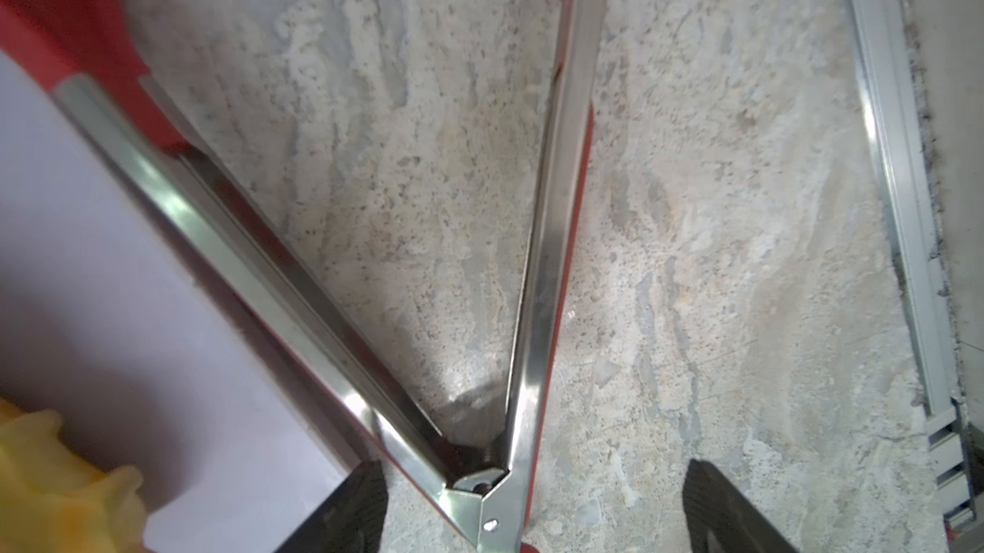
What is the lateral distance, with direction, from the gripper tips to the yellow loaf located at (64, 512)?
0.096 meters to the left.
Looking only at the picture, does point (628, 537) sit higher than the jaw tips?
No.
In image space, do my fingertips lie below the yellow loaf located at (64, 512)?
No.
